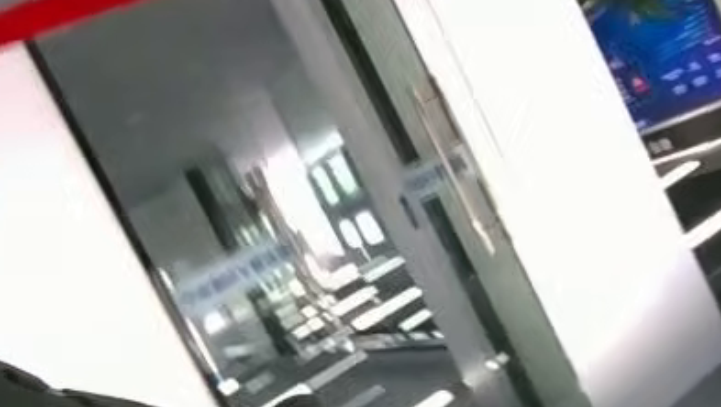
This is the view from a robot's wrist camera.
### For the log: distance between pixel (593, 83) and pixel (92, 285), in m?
2.398 m

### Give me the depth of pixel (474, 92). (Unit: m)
3.438 m

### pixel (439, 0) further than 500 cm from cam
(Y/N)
N

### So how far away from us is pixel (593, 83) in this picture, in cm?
372.4 cm

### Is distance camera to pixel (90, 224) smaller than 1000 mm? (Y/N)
N

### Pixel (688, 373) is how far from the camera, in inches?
143.9 in

